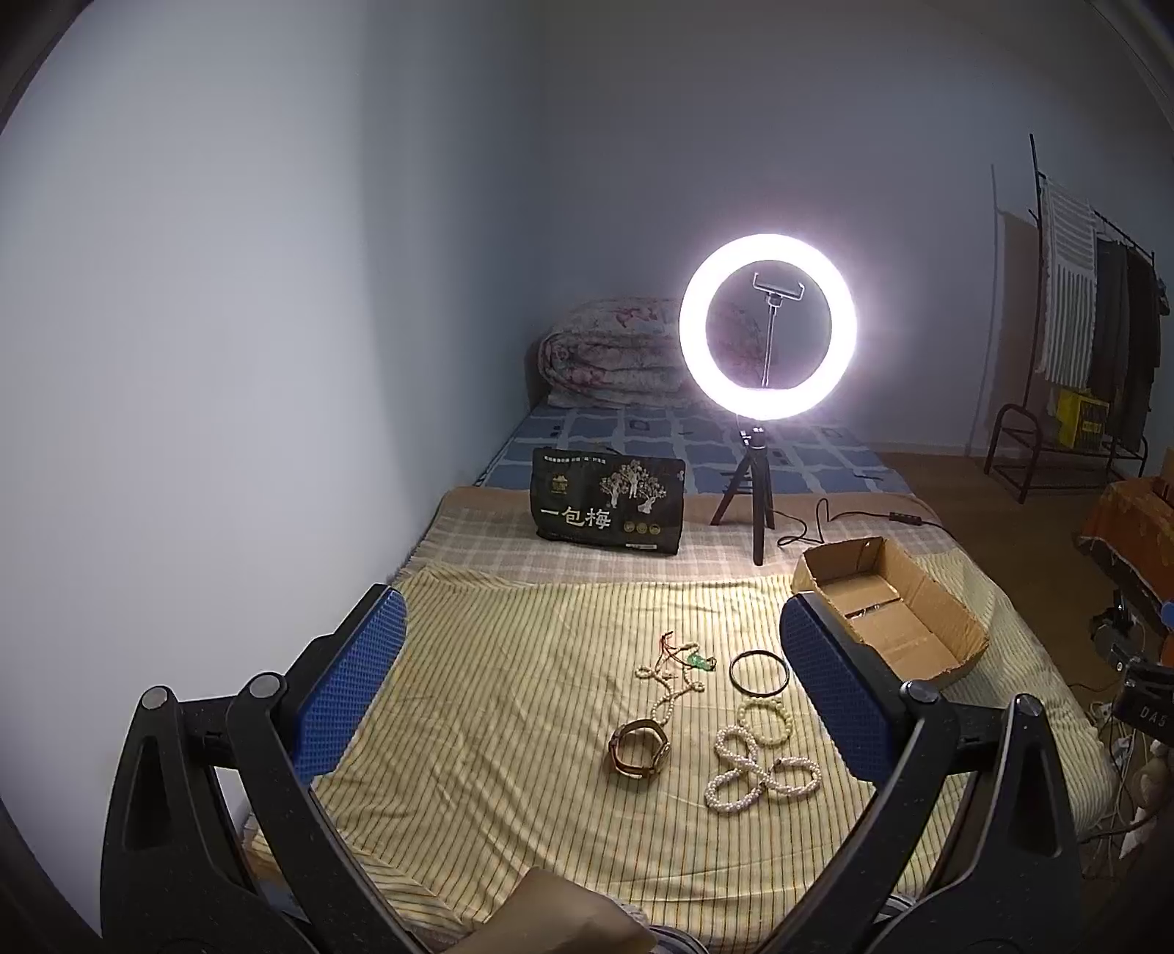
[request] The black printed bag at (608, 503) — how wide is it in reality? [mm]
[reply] 147 mm
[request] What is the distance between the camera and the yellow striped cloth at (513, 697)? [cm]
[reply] 43.6 cm
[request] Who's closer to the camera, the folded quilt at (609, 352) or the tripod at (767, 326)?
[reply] The tripod
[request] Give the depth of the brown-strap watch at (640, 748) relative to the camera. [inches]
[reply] 14.9 in
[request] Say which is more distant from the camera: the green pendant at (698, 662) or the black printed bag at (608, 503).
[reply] The black printed bag
